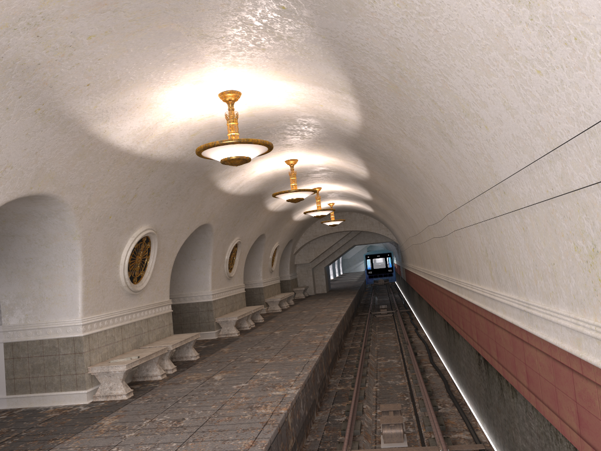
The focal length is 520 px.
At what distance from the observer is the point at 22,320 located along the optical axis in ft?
25.6

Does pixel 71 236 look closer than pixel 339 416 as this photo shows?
Yes

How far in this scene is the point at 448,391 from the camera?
9.82 m

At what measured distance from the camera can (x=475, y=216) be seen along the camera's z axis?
215 inches

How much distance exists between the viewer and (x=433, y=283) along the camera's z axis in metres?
12.1

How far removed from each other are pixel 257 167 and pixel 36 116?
20.9 feet

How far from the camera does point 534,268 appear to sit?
3903 mm

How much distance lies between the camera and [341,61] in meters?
4.98

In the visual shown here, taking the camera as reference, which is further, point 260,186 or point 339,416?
point 260,186

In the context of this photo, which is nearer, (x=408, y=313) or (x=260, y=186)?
(x=260, y=186)

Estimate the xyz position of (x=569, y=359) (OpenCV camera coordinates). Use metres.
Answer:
(1.79, 0.89, 3.46)

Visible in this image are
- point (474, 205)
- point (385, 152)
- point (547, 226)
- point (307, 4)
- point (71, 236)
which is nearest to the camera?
point (547, 226)

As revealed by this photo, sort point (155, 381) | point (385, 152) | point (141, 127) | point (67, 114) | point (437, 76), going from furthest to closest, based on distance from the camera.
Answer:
point (155, 381)
point (385, 152)
point (141, 127)
point (67, 114)
point (437, 76)

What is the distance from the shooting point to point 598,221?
2592 millimetres

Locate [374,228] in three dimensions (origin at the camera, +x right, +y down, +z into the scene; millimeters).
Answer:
(3608, 129, 25496)

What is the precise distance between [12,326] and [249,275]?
12.0 meters

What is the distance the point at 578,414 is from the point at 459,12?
2.64 m

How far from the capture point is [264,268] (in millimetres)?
19963

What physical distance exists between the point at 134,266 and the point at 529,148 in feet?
24.9

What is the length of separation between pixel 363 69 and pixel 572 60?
9.36 ft

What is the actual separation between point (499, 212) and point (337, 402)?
6710 millimetres

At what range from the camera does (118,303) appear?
878cm

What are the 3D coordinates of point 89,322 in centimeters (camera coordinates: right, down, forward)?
(-317, 145, 782)
